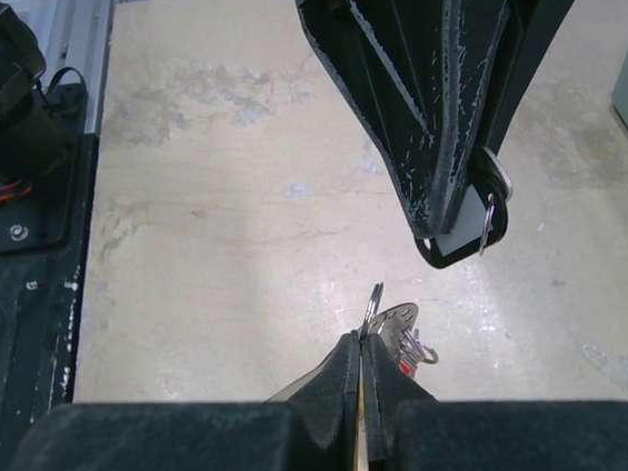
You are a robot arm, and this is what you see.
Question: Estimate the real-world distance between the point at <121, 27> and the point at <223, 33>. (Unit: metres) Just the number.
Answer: 0.126

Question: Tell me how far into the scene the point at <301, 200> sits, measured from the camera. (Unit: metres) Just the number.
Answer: 0.430

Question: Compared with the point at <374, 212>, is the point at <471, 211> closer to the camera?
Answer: Yep.

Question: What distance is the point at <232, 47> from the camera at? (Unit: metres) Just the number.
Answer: 0.558

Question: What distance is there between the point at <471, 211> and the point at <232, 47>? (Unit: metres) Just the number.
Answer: 0.488

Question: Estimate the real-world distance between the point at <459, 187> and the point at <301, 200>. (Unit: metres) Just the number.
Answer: 0.302

